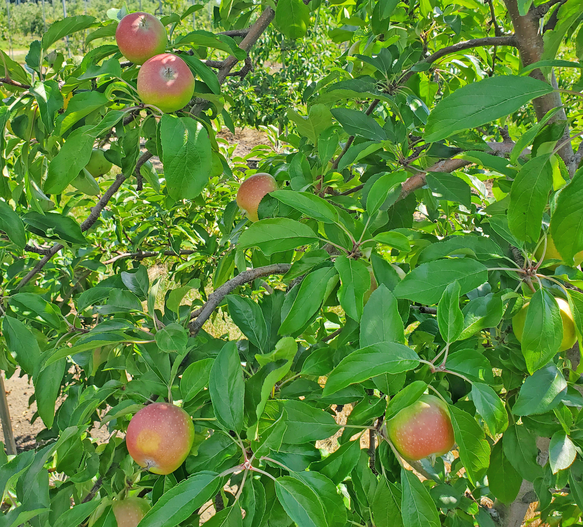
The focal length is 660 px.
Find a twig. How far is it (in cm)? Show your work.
Position in the image: (465, 46)
Opposite edges: (398, 82), (513, 35)
Apparent span = √((513 - 398)² + (82 - 35)²) = 124 px
Physical span ≈ 15.4 cm
Depth = focal length · physical span / apparent span = 660 · 15.4 / 124 = 82.0 cm
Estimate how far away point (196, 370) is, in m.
0.612
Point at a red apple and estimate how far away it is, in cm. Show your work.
Position in the image: (160, 437)
Opposite edges: (148, 469), (172, 404)
Apparent span = √((172 - 148)² + (469 - 404)²) = 69 px
Physical span ≈ 6.5 cm
Depth = focal length · physical span / apparent span = 660 · 6.5 / 69 = 62.2 cm
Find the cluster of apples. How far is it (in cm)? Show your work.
Position in the image: (155, 63)
Opposite edges: (128, 15), (180, 108)
Apparent span = √((180 - 128)² + (108 - 15)²) = 107 px
Physical span ≈ 11.6 cm
Depth = focal length · physical span / apparent span = 660 · 11.6 / 107 = 71.6 cm
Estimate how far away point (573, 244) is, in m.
0.541
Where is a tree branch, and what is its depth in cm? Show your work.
Position in the image: (84, 225)
Opposite edges: (17, 288), (150, 154)
Apparent span = √((150 - 17)² + (288 - 154)²) = 189 px
Physical span ≈ 25.7 cm
Depth = focal length · physical span / apparent span = 660 · 25.7 / 189 = 89.7 cm
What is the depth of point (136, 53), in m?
0.739
